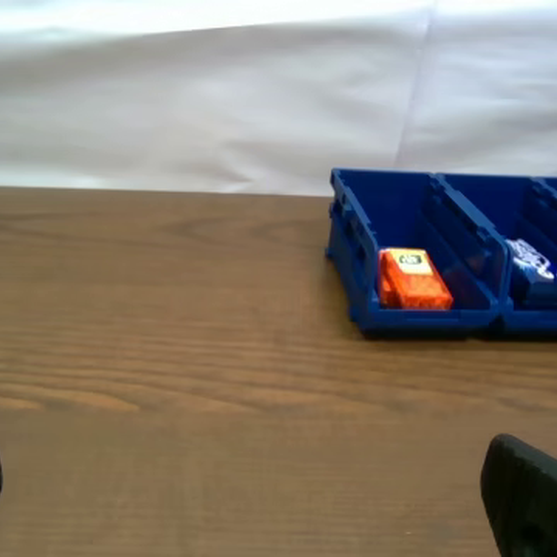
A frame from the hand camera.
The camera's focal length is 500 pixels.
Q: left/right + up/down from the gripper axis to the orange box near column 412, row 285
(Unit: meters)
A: right by 0.118; down by 0.097
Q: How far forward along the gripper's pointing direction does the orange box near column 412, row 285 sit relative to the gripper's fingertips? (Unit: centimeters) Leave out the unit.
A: 27.0
